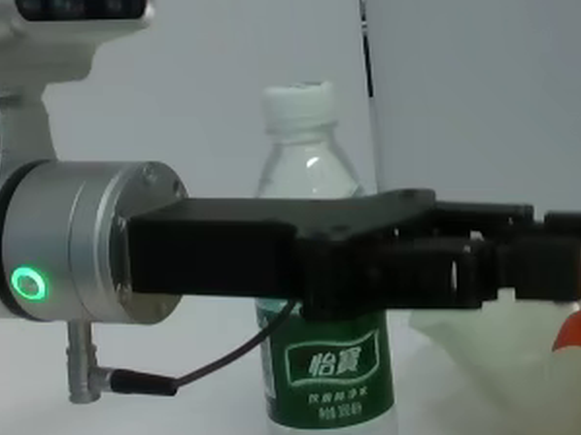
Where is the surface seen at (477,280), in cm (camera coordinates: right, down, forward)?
(5.7, 1.9, 35.9)

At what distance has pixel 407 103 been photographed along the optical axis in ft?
3.122

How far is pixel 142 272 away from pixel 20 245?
4.3cm

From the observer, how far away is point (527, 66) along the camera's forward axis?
0.807m

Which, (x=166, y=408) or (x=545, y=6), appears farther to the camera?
(x=545, y=6)

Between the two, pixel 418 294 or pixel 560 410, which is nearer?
pixel 418 294

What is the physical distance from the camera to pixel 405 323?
748mm

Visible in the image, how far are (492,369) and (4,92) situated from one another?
0.822 feet

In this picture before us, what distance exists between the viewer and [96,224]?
1.285 ft

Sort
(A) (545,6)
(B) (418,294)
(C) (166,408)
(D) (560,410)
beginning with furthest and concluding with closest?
1. (A) (545,6)
2. (C) (166,408)
3. (D) (560,410)
4. (B) (418,294)

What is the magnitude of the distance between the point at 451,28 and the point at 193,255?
1.758ft

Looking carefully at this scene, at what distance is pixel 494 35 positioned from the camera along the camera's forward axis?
0.832m

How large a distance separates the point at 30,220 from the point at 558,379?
0.235m

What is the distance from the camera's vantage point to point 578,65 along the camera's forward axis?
2.500 feet

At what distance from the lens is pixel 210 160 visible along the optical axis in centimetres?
95.2

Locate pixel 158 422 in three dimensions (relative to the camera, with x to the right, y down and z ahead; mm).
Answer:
(-69, 107, 627)

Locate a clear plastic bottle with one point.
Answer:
(325, 344)

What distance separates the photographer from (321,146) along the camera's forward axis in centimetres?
51.4
